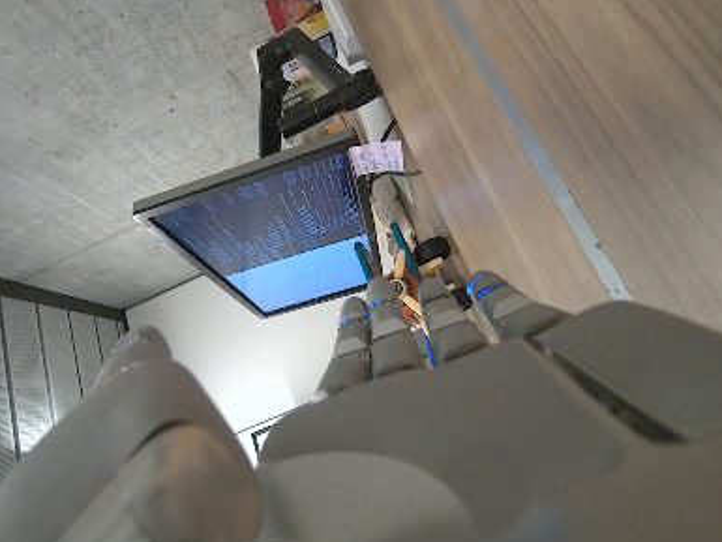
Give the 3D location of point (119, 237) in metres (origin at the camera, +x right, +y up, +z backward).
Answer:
(-1.074, 0.137, -1.696)

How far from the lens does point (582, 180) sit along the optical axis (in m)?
0.251

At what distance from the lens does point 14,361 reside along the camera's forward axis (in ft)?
4.983

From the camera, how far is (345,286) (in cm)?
109.2

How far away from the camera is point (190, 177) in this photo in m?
1.559

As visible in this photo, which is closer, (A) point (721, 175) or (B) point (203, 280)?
(A) point (721, 175)

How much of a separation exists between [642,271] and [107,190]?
5.325ft

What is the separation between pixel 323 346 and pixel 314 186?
1.666 metres

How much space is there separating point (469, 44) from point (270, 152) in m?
0.622

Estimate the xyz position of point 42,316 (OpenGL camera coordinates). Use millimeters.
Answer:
(-1499, -195, -1751)

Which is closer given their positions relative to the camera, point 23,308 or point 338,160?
point 338,160

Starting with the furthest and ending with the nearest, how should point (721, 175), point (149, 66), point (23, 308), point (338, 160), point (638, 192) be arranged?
point (23, 308), point (149, 66), point (338, 160), point (638, 192), point (721, 175)

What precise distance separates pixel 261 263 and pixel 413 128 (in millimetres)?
456

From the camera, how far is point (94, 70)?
0.996 metres

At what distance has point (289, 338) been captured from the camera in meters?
2.286

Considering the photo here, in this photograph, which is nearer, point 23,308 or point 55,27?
point 55,27

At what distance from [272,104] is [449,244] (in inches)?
17.41

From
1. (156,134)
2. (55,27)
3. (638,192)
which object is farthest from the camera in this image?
(156,134)

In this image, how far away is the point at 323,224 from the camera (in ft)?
2.587

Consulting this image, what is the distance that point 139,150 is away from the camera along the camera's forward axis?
1315 mm

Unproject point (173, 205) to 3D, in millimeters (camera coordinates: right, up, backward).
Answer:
(-300, 96, -622)

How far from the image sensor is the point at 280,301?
3.487 feet

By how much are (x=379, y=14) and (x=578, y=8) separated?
13.30 inches
